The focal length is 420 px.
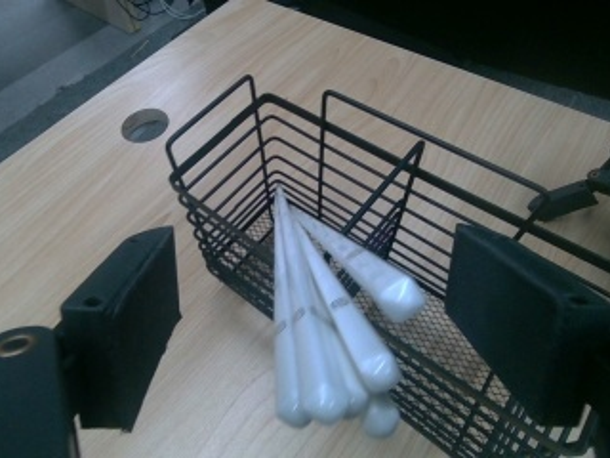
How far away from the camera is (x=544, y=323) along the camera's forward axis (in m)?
0.073

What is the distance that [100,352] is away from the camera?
63mm

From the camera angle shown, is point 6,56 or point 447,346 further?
point 6,56

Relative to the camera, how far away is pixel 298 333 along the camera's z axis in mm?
97

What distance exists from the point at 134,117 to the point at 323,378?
416 mm

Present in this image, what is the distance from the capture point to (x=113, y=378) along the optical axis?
0.065 metres

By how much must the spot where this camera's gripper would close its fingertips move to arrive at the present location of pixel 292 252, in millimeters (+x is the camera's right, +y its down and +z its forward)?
(-5, 1, 42)

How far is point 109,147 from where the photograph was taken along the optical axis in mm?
397

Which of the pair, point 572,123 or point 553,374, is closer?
point 553,374

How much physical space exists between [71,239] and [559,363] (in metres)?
0.360

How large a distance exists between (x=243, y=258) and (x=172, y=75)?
267mm

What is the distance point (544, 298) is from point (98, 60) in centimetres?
172.7

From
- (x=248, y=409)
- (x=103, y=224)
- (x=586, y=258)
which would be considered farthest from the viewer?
(x=103, y=224)

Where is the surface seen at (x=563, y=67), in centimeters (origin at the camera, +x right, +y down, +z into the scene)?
(66.7, -41.9, 112.6)

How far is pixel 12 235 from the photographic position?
1.118 feet

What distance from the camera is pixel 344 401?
0.245ft

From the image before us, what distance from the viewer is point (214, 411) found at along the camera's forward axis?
0.873 ft

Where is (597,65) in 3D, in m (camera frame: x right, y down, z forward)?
(0.722, -0.405, 1.084)

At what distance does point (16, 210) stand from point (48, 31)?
163.6 cm

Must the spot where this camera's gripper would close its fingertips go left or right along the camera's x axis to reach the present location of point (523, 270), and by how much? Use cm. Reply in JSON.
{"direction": "right", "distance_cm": 4.0}

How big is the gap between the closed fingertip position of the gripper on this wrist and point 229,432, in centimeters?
19.6

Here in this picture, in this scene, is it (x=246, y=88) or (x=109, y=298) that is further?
(x=246, y=88)

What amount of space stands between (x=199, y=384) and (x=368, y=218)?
18.3 cm

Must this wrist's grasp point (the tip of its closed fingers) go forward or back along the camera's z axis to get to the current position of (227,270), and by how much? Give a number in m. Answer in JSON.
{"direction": "forward", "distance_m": 0.174}

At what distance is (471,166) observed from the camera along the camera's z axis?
0.376 m

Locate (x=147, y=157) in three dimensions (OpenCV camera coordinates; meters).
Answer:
(-0.153, -0.069, 0.388)

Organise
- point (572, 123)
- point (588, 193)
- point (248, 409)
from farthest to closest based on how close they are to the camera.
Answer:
point (572, 123), point (588, 193), point (248, 409)
